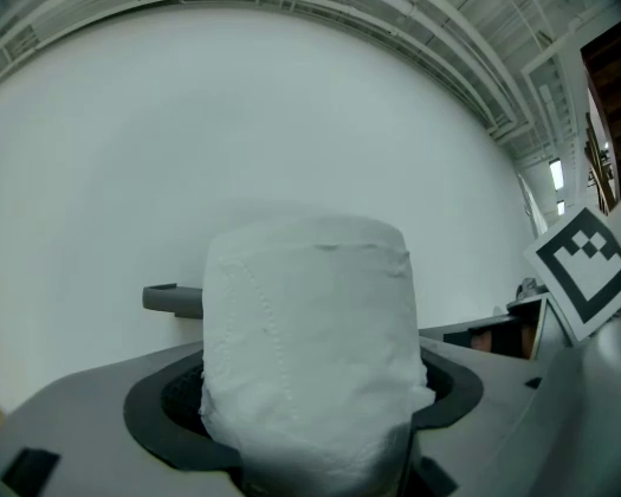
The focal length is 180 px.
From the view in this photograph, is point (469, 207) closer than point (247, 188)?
No

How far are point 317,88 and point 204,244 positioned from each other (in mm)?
505

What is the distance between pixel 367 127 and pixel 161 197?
50.2cm

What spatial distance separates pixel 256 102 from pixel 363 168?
0.285m

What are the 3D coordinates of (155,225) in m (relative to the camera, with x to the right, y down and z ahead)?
(-0.247, -0.038, 0.232)

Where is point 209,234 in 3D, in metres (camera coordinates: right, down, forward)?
(-0.157, -0.022, 0.258)

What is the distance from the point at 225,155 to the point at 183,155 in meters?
0.077

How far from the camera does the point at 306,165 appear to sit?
33.2 cm

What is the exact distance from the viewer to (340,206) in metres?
0.338

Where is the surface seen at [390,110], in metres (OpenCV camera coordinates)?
(0.276, -0.478, 0.500)

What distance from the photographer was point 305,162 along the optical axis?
33.2cm

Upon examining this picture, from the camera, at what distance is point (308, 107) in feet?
1.208

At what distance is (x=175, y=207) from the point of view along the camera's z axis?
0.246 metres

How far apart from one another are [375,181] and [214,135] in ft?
1.146

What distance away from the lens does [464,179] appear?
23.60 inches

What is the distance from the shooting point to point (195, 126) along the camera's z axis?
276 millimetres

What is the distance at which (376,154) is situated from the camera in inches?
15.96

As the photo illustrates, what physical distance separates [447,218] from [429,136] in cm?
36.0

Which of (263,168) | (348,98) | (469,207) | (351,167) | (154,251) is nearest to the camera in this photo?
(154,251)

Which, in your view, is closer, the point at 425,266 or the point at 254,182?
the point at 254,182

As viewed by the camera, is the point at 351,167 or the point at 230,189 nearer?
the point at 230,189

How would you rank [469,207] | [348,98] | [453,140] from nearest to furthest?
[348,98] → [469,207] → [453,140]

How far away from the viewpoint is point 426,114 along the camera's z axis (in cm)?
62.1
